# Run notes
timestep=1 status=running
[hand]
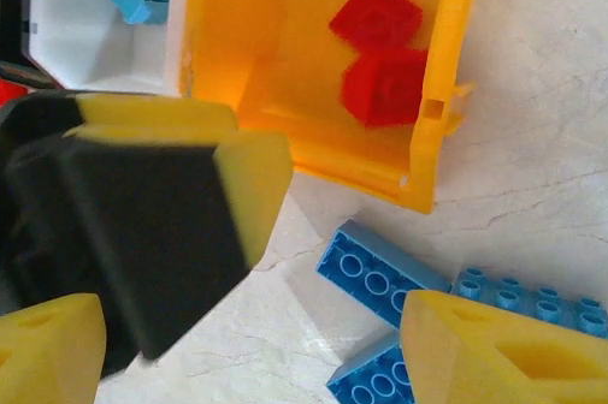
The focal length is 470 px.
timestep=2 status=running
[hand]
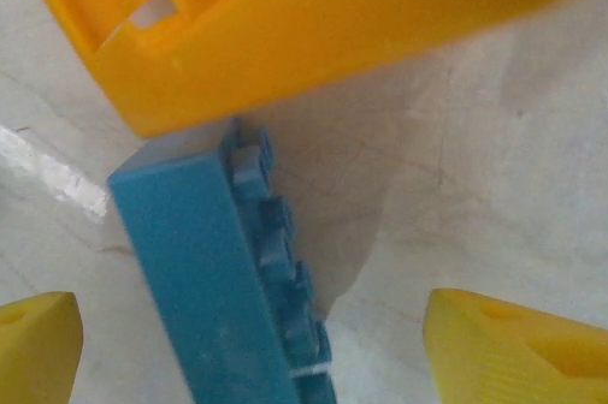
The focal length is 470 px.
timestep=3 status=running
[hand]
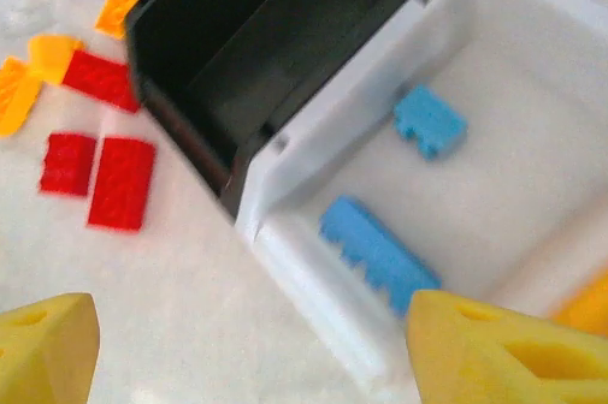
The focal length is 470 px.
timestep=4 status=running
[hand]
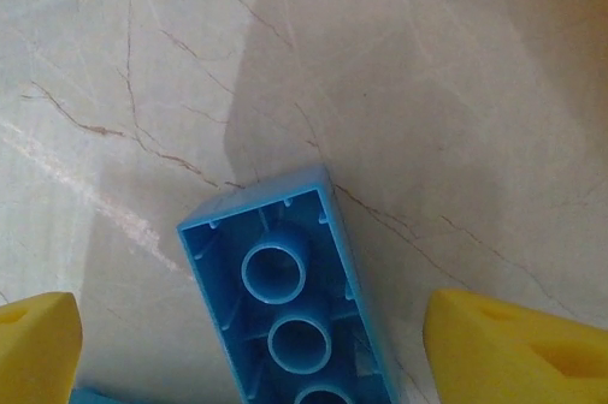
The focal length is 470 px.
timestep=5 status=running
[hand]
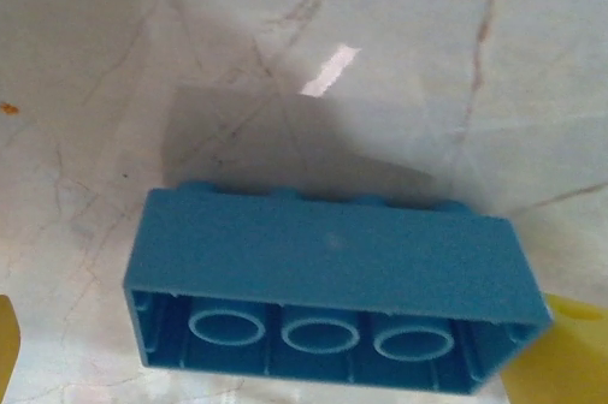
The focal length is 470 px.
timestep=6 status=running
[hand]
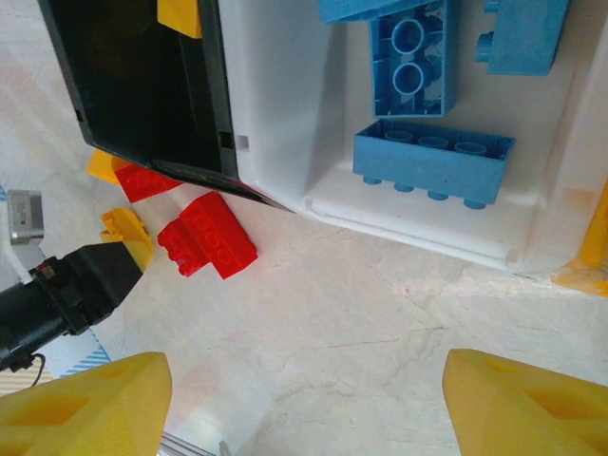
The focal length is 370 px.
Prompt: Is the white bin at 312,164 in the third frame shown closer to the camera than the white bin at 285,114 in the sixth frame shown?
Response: no

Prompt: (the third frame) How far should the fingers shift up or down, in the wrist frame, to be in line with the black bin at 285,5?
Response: up by 12 mm

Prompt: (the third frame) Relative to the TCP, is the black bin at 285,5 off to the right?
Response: yes

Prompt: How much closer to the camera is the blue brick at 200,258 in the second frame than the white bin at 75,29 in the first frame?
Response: 222 mm

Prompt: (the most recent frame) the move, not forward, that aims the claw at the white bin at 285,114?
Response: left by 8 mm; up by 46 mm

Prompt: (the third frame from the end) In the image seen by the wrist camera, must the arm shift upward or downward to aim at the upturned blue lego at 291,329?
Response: down

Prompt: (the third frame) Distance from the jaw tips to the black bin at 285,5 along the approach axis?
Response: 260 mm

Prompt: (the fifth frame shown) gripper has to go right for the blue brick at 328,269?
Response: yes

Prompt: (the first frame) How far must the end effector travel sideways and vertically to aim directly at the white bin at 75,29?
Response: left by 110 mm; up by 2 mm

